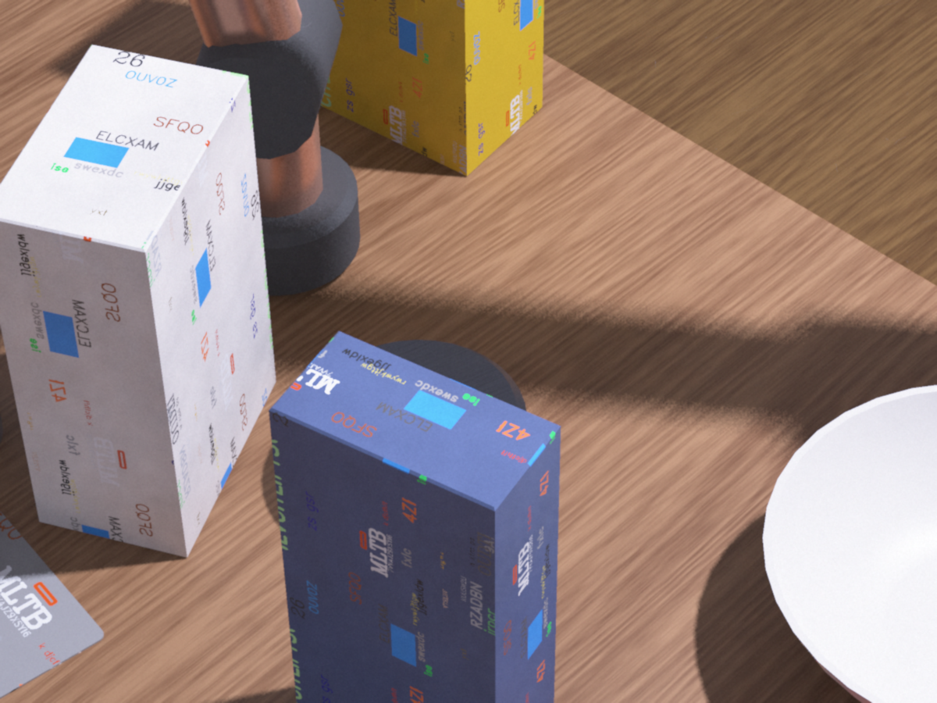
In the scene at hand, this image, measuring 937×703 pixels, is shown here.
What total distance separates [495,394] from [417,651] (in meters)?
0.177

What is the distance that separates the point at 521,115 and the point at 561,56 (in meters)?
1.202

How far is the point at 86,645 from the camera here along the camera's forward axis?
0.944m

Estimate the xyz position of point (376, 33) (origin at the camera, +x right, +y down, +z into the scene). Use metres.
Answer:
(-0.039, -0.136, 1.102)

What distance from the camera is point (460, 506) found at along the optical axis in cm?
76.4

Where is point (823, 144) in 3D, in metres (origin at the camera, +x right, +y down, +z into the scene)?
(0.311, -0.181, 2.243)

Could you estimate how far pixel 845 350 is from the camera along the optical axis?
1048 millimetres

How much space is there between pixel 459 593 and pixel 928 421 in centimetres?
25.5

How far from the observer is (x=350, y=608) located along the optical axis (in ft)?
2.734

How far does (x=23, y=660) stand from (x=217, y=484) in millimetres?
104

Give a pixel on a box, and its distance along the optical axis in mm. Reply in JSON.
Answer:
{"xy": [136, 297], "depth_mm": 876}

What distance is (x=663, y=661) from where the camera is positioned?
93.8 cm

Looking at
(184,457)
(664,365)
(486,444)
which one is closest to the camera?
(486,444)

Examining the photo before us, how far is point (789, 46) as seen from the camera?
92.04 inches

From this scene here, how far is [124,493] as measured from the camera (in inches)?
37.68

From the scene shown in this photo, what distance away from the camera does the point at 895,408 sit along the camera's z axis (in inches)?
38.01

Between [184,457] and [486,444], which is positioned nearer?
[486,444]

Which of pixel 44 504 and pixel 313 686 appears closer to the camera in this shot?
pixel 313 686
